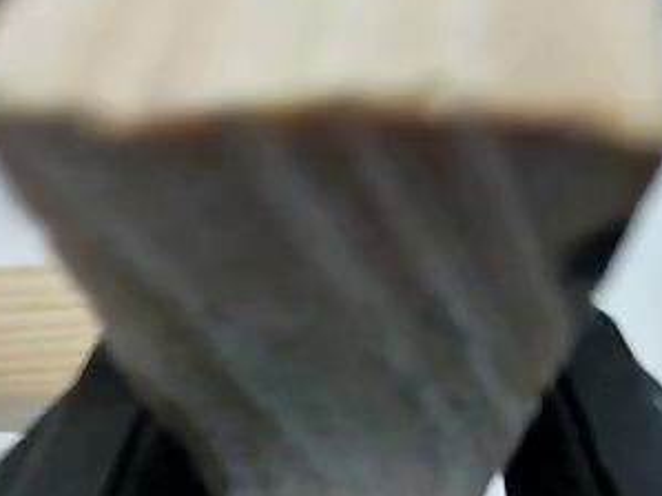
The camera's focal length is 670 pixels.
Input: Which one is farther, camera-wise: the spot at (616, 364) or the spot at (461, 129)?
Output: spot at (616, 364)
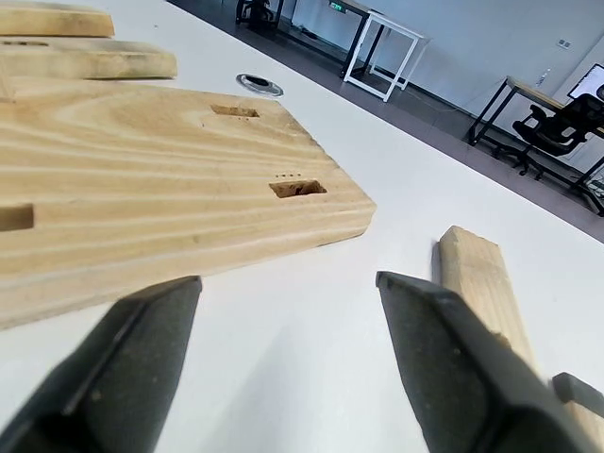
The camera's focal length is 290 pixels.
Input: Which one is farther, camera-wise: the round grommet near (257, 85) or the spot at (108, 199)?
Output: round grommet near (257, 85)
